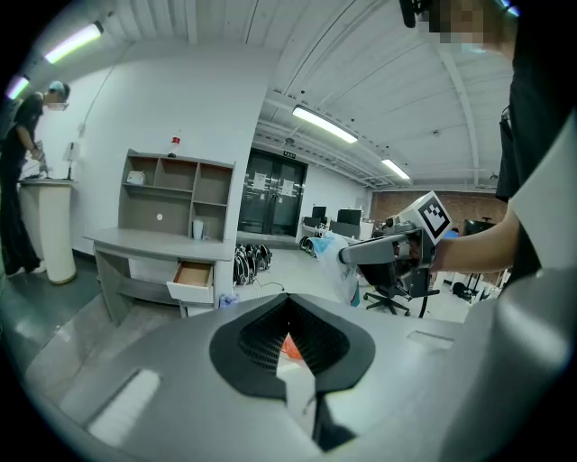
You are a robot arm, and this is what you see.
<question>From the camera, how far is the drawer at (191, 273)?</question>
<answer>0.67 m</answer>
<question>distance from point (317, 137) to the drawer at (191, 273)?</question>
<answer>3.47 m</answer>
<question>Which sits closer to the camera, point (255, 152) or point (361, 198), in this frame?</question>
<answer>Point (255, 152)</answer>
